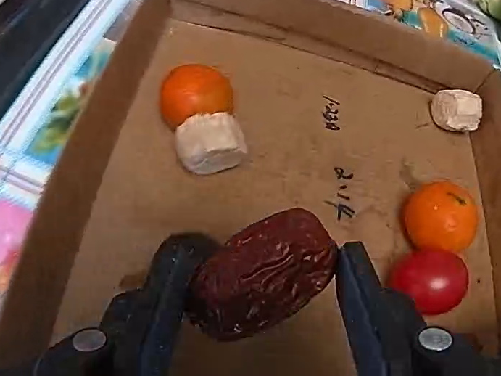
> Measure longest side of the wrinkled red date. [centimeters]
4.4 cm
